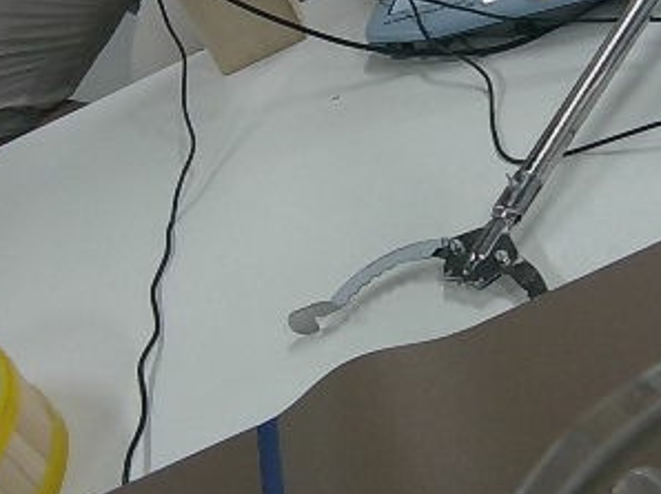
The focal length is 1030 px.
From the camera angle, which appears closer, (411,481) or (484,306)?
(411,481)

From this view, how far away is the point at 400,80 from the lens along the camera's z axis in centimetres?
85.1

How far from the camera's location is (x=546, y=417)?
39.3cm

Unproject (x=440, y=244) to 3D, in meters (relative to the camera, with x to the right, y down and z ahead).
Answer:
(0.069, -0.001, 0.644)

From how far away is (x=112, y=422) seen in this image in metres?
0.685

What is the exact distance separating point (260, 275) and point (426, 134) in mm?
166

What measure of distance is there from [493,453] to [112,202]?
0.594 meters

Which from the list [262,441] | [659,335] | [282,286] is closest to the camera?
[659,335]

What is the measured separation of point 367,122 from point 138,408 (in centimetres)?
28.9

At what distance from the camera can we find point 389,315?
2.102 ft

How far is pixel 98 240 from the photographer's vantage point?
876mm

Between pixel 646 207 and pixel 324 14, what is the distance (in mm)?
481

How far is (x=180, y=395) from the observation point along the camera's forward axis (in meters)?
0.676

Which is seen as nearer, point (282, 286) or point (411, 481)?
point (411, 481)

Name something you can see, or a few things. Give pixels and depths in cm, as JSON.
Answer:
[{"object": "yellow bowl", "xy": [27, 466], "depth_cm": 63.1}]

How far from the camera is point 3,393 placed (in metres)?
0.639

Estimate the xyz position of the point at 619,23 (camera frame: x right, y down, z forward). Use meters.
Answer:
(0.200, -0.154, 0.691)

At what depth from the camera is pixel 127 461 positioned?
64.2 cm
